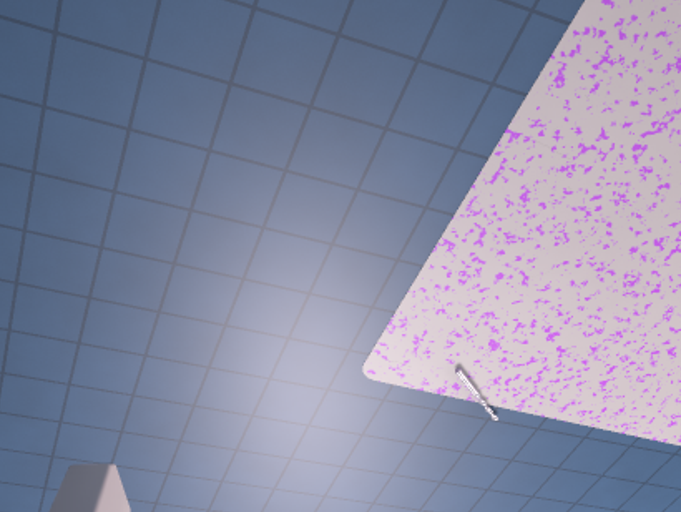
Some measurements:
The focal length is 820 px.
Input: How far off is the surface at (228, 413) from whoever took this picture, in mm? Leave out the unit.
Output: 421
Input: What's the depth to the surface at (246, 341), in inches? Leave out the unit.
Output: 15.2
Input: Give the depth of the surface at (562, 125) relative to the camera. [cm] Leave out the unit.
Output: 31.6
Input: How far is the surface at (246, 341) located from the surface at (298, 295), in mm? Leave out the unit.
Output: 38
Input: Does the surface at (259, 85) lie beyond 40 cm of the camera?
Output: No.
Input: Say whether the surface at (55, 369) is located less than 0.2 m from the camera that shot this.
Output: No.
